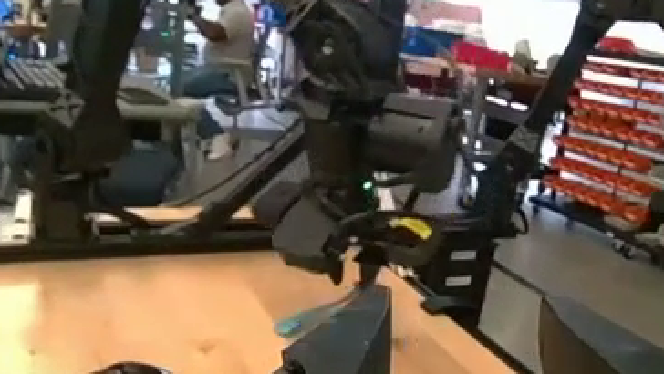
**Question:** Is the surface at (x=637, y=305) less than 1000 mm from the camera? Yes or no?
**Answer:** No.

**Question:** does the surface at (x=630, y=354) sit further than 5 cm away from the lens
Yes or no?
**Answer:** Yes.

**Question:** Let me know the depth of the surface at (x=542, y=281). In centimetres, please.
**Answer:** Its depth is about 281.6 cm.

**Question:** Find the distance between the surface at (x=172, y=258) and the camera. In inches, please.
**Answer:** Looks like 28.2 in.

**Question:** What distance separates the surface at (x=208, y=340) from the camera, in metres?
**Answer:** Roughly 0.543 m from the viewpoint.

